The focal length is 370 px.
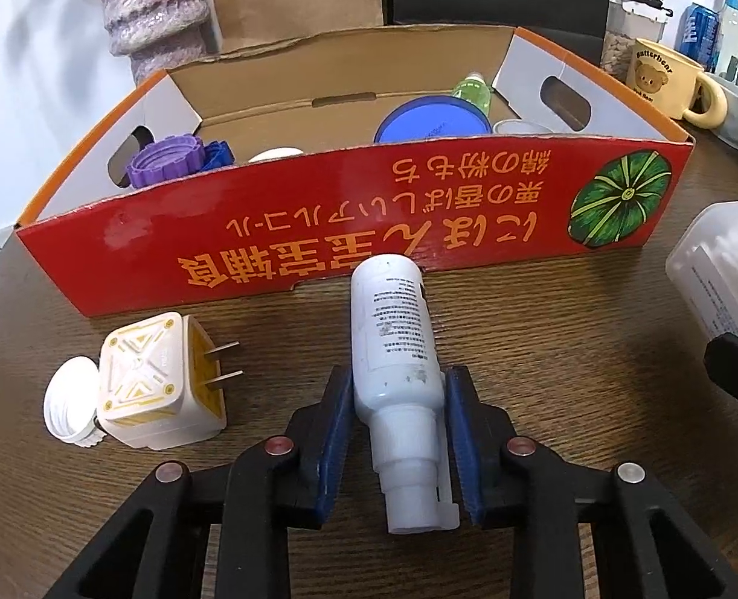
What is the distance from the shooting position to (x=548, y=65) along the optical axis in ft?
0.704

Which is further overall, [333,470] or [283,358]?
[283,358]

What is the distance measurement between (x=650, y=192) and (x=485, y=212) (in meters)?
0.088

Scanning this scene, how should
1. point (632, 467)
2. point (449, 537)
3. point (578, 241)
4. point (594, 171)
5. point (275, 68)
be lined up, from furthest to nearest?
point (275, 68)
point (578, 241)
point (594, 171)
point (449, 537)
point (632, 467)

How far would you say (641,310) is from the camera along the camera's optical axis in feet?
0.463

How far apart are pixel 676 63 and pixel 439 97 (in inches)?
12.70

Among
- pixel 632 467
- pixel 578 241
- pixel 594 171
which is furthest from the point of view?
pixel 578 241

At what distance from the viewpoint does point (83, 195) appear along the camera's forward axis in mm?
159

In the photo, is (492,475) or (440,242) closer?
(492,475)

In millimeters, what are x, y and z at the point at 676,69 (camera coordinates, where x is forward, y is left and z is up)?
(239, -331, 248)

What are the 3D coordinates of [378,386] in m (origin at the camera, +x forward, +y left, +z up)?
(0.103, -0.003, -0.025)

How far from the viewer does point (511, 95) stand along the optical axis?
0.267 m

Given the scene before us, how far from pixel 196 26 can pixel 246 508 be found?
0.478 m

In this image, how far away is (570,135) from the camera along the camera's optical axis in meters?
0.110

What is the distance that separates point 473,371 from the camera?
135 mm

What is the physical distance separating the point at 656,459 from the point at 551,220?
0.361ft

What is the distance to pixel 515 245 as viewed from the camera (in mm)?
154

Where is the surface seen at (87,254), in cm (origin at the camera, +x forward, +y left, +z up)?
(13.0, 12.6, 1.8)

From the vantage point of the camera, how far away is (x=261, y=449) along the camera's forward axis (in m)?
0.079

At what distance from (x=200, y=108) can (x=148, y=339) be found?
267 millimetres

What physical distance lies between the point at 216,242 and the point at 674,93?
1.524ft

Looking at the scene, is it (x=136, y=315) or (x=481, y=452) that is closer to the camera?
(x=481, y=452)

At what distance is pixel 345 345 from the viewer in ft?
0.482
